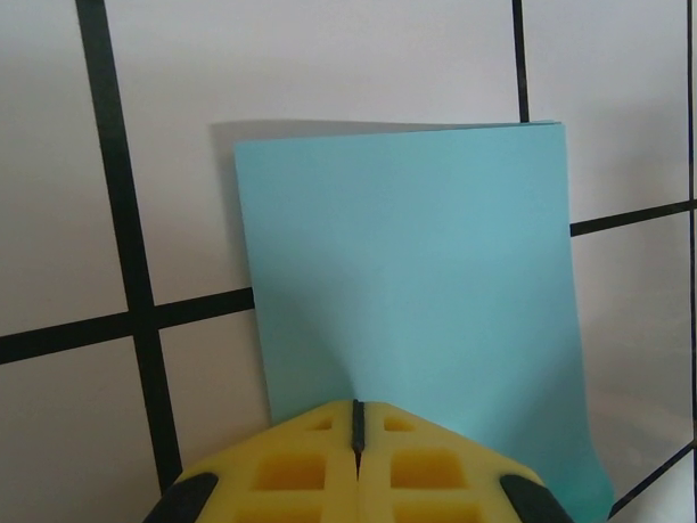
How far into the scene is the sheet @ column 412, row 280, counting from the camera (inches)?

4.0 in

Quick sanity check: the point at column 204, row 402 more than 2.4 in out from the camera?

yes

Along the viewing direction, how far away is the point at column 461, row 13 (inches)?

4.2 in

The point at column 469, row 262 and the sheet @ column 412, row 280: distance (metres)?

0.019 m

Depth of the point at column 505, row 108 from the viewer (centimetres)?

11.6 cm

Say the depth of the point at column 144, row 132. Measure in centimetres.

7.2 cm

